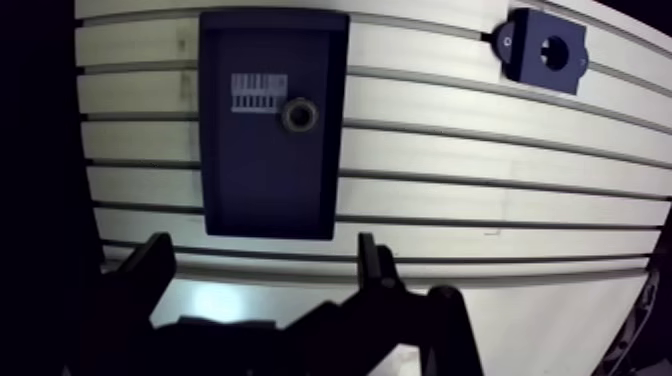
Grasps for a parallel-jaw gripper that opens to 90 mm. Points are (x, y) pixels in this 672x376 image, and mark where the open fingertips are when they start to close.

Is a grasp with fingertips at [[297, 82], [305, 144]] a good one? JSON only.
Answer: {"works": true}

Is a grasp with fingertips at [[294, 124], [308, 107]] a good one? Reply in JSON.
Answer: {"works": false, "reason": "too_narrow"}

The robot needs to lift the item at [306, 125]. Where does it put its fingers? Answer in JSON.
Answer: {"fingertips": [[290, 88], [310, 139]]}

